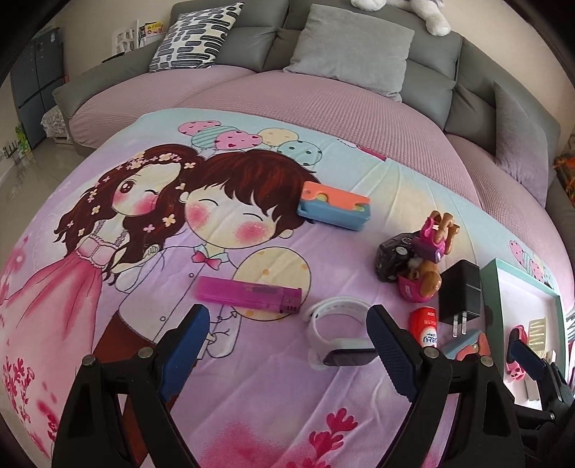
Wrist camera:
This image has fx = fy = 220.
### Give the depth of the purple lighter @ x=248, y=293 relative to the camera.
15.7 centimetres

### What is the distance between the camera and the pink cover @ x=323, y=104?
39.5 centimetres

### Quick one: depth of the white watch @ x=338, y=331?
15.4 centimetres

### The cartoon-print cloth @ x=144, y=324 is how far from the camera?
13.5 centimetres

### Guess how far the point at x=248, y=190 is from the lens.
21.5 centimetres

